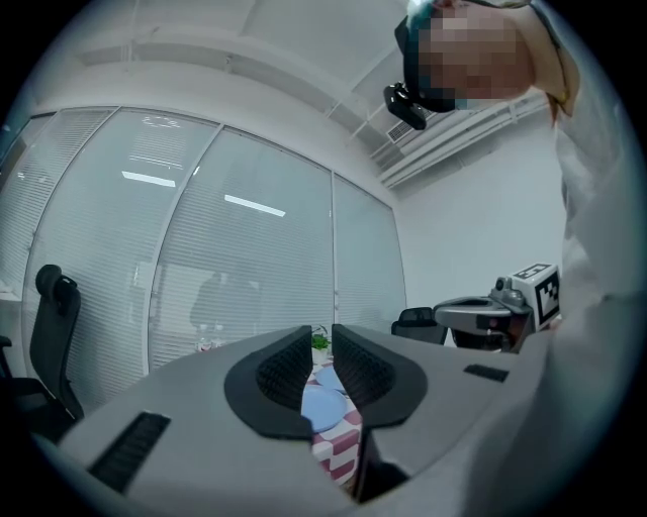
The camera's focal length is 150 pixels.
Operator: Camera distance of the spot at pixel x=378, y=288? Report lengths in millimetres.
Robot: roughly 1406 mm
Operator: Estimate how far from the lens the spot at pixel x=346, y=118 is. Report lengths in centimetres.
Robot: roughly 176.6 cm
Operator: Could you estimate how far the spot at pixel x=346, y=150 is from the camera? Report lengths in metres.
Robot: roughly 1.752 m
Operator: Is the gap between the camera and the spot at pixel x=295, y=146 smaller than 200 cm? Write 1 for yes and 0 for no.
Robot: 1
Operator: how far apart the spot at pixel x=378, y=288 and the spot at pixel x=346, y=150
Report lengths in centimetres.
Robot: roughly 173.6 cm
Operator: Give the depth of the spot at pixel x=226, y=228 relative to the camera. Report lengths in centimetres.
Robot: roughly 78.3 cm
